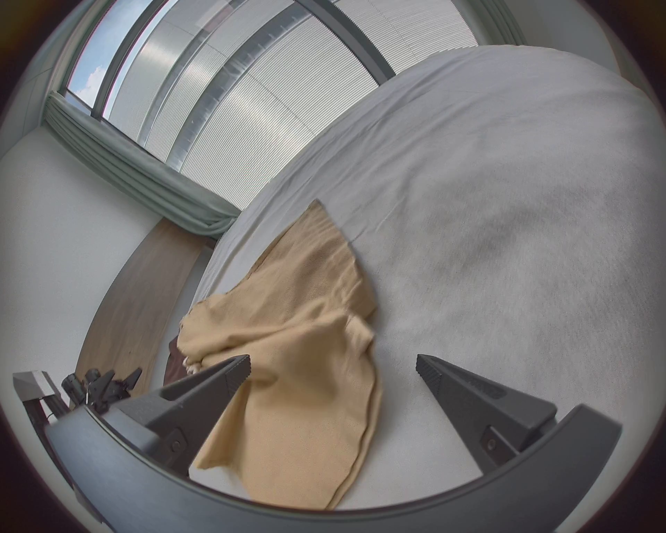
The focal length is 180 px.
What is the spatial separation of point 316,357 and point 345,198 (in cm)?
20.4

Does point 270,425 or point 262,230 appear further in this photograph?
point 262,230

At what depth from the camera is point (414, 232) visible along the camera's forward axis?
13.8cm

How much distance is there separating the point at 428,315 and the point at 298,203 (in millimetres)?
344

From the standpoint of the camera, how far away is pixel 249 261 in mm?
411

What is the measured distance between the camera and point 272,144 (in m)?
0.98

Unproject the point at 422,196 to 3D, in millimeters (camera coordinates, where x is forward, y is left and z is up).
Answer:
(148, -82, 64)

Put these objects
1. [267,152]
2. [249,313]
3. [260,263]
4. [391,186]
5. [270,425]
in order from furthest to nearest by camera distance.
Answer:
[267,152]
[260,263]
[249,313]
[391,186]
[270,425]

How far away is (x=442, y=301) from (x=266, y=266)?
0.29m

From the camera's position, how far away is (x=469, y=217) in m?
0.11

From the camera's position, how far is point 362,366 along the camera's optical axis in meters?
0.10

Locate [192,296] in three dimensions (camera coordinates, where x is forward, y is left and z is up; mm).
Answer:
(941, 883, -185)

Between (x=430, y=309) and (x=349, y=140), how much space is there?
438 mm

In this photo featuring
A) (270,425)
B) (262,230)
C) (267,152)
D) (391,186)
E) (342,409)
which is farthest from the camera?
(267,152)

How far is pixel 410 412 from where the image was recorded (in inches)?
3.16

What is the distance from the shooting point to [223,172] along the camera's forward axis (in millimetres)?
1032

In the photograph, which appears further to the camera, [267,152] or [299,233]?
[267,152]

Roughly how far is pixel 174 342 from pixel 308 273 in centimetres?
61.5

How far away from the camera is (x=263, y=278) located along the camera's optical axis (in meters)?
0.26

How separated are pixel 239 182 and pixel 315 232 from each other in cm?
121.6

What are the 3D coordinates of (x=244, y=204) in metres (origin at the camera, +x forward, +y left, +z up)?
(1.228, 0.667, 0.469)

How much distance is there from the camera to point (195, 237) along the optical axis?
1.13 metres
